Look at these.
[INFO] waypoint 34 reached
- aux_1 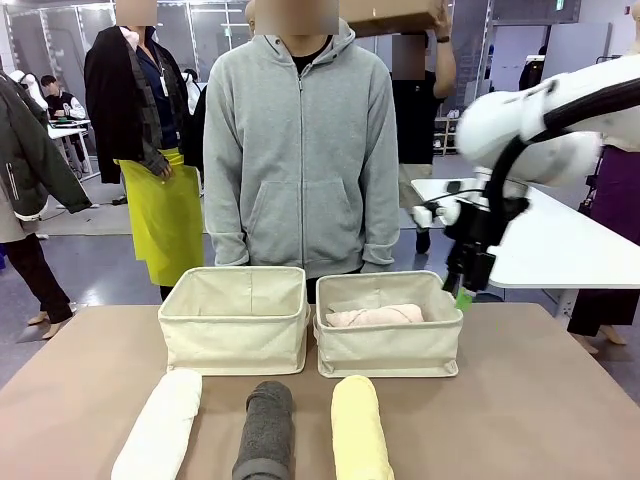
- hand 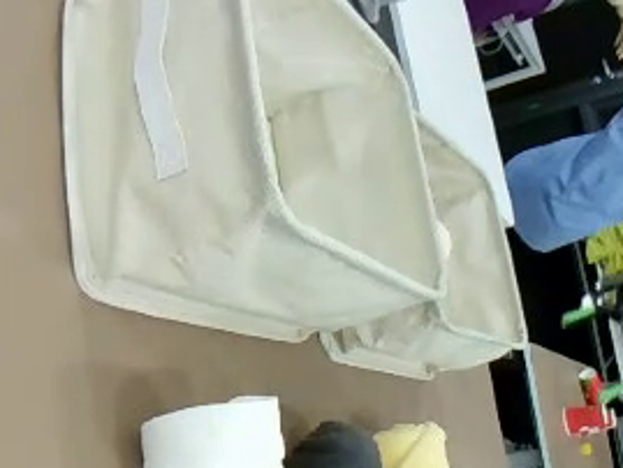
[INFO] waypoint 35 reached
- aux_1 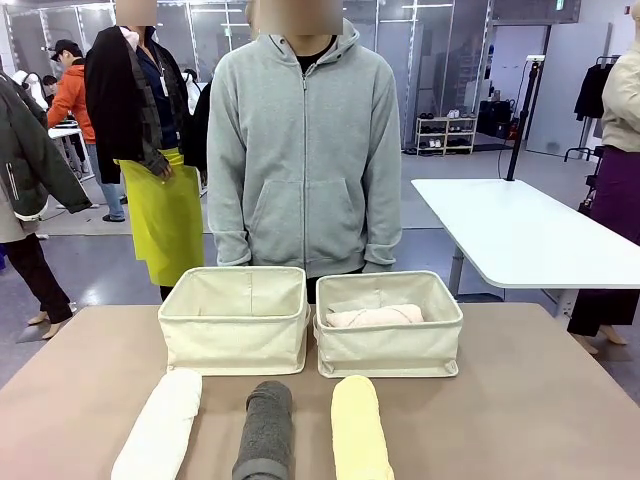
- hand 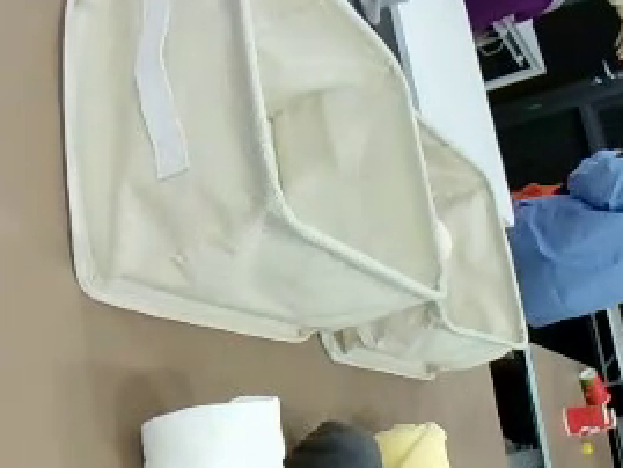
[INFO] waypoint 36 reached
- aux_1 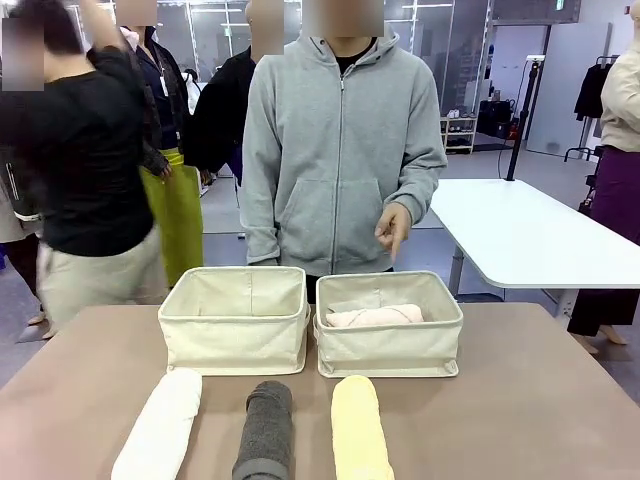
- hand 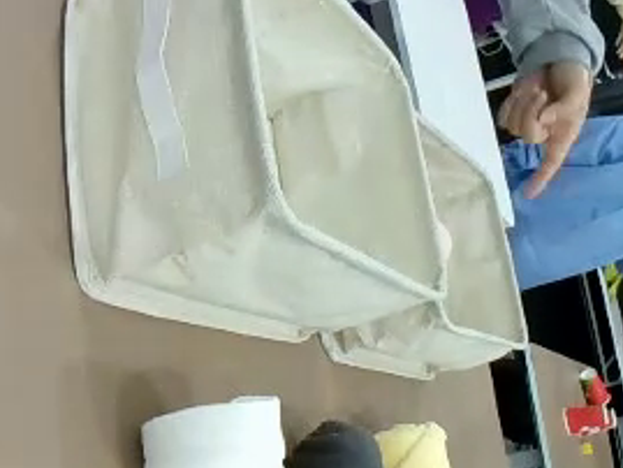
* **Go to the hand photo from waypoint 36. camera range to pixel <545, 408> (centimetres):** 215.7
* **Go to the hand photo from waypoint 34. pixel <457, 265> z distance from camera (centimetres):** 98.2
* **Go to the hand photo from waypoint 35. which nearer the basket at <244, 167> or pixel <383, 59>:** basket at <244, 167>
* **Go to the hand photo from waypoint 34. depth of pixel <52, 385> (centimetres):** 43.2
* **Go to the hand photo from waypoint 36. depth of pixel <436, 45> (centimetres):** 153.1
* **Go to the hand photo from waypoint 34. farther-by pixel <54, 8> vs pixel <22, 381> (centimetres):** 11.1
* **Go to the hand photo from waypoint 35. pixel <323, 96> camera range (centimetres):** 73.3
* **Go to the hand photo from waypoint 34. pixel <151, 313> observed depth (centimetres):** 52.7
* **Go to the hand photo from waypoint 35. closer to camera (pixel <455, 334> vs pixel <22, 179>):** pixel <22, 179>
